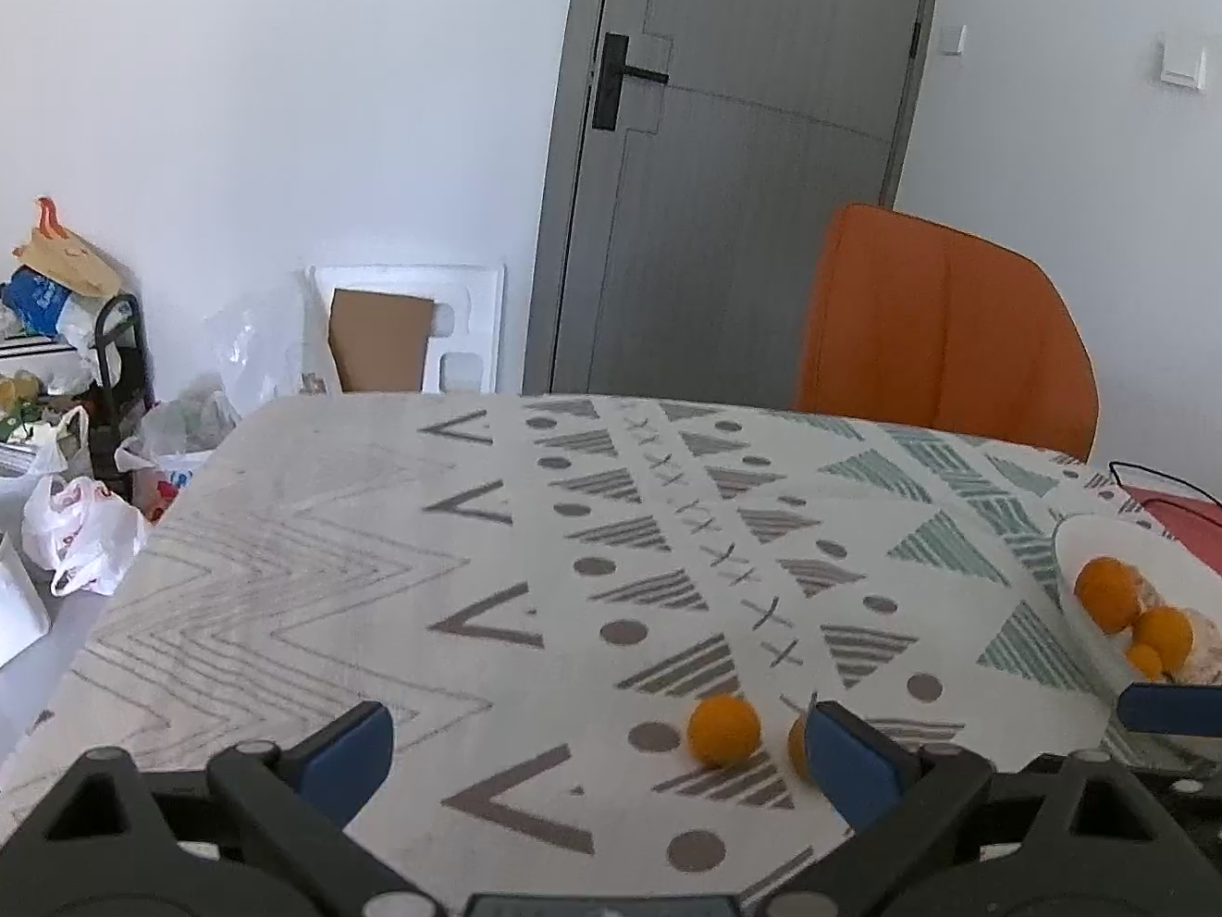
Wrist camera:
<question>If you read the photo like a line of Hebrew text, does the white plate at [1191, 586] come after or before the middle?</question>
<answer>before</answer>
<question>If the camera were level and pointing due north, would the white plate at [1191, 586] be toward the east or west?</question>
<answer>east</answer>
